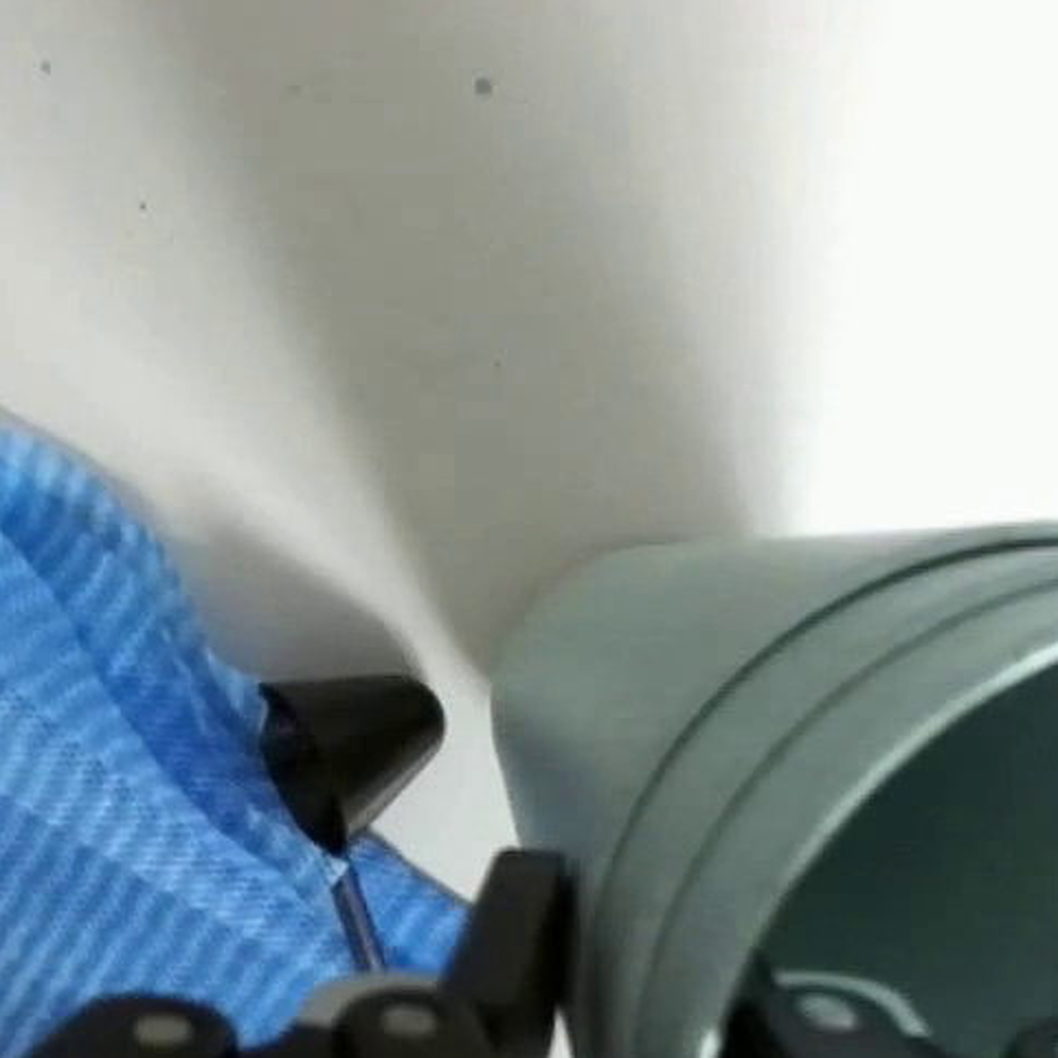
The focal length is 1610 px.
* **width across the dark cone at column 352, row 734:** 29 millimetres.
